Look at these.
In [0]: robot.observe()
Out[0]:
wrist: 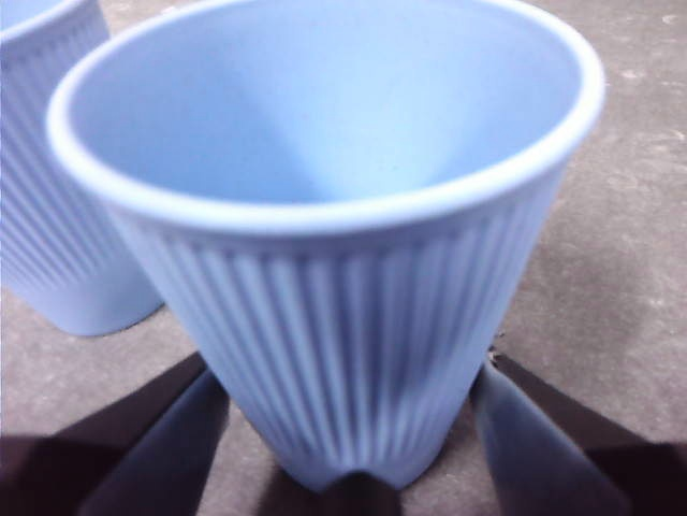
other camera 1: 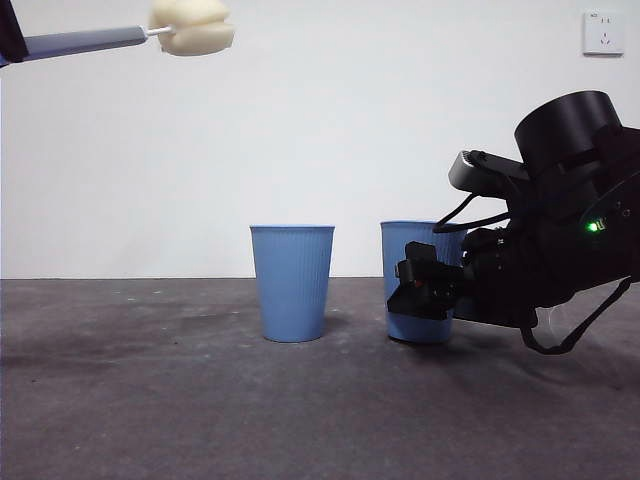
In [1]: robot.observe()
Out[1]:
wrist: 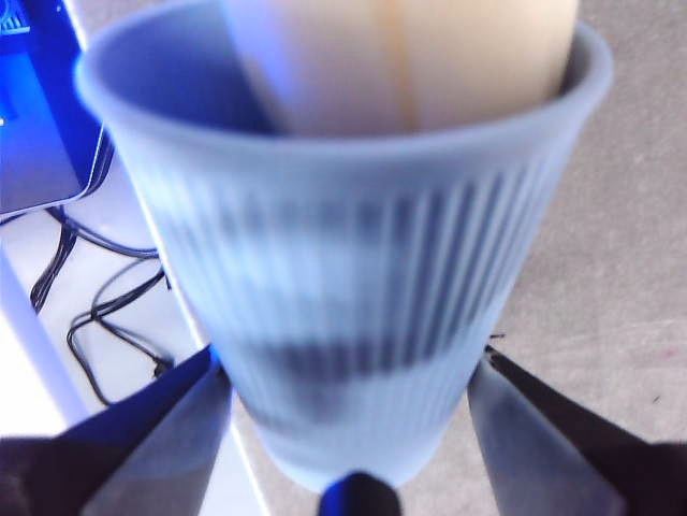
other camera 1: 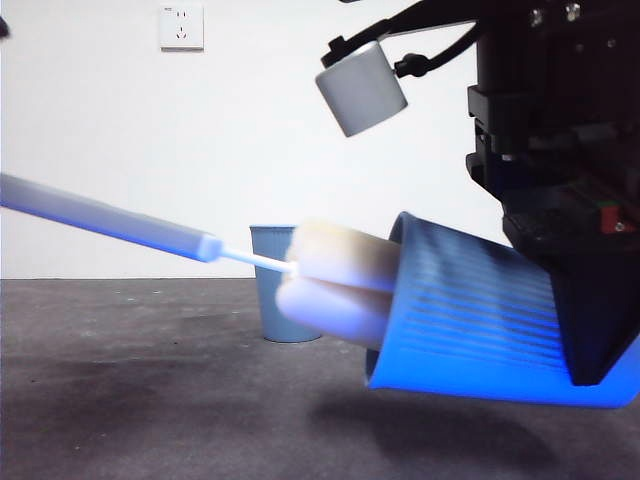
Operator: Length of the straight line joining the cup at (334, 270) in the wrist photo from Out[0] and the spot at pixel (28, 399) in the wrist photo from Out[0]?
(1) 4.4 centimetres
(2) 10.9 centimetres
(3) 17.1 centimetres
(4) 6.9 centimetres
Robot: 3
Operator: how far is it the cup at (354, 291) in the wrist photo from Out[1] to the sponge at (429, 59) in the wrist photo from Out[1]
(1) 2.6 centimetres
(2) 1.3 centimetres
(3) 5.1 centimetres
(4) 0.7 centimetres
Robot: 3
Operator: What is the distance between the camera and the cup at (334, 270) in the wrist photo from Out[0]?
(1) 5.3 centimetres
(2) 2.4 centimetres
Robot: 1
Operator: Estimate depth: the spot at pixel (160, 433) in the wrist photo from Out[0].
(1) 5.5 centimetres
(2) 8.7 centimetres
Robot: 2
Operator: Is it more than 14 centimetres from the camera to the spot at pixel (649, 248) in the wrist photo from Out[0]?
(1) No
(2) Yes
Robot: 2
